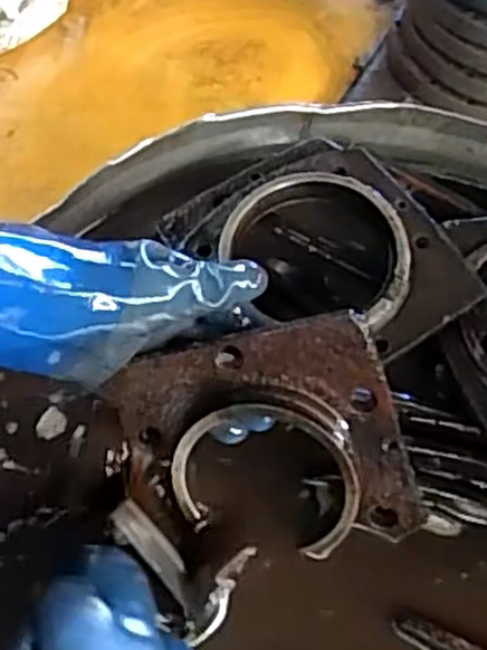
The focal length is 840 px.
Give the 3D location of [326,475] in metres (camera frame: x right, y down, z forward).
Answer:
(0.049, 0.087, 0.522)

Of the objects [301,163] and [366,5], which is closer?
[301,163]

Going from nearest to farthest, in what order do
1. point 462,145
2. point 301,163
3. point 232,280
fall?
point 232,280, point 301,163, point 462,145

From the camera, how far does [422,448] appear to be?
0.533 meters

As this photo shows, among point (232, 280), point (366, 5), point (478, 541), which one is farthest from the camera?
point (366, 5)

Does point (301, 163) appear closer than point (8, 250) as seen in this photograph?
No

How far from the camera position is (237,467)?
529 mm

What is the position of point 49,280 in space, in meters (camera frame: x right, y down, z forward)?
(-0.097, -0.022, 0.416)

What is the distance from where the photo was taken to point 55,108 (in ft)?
3.902

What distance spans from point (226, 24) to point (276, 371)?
3.320ft

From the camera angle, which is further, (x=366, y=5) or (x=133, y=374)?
(x=366, y=5)

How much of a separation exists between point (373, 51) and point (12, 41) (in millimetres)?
581

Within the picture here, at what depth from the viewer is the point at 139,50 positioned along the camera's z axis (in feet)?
4.206

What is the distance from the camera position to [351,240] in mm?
639

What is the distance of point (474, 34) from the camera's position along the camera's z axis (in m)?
1.105

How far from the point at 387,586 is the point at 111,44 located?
1.025 m

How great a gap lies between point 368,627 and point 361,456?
0.088 m

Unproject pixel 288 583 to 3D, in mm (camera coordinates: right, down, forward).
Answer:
(24, 139, 493)

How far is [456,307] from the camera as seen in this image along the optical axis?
1.692 ft

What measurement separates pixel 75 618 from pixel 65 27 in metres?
1.134

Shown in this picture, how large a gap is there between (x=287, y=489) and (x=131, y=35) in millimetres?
984

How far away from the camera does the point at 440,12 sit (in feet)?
3.663

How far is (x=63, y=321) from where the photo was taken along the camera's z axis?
0.428m
